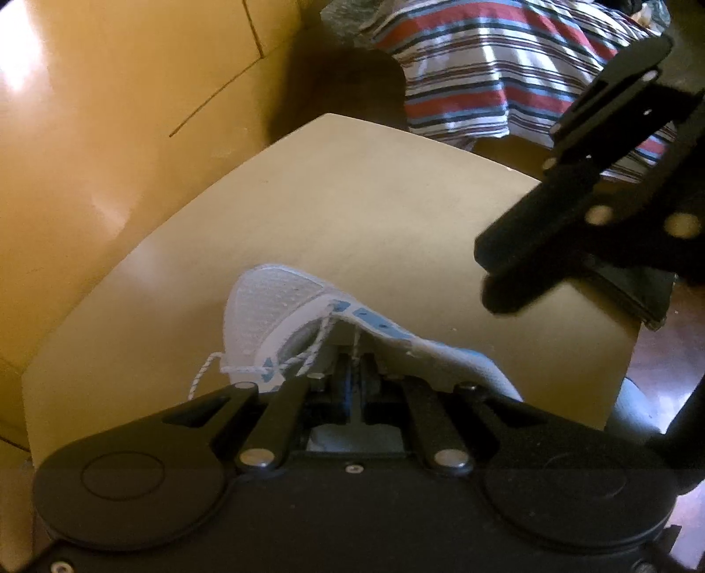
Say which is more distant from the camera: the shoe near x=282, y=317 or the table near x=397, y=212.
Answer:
The table is further.
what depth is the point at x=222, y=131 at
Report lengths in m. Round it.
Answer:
Maybe 0.55 m.
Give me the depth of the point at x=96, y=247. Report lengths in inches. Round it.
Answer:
Estimated at 13 in.
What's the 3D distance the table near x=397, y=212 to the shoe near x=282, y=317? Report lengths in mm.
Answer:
Roughly 179 mm.
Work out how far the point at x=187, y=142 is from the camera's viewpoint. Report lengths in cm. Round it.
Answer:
The point at x=187, y=142 sits about 46 cm away.
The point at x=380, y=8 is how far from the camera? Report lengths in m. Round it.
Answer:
Estimated at 0.69 m.
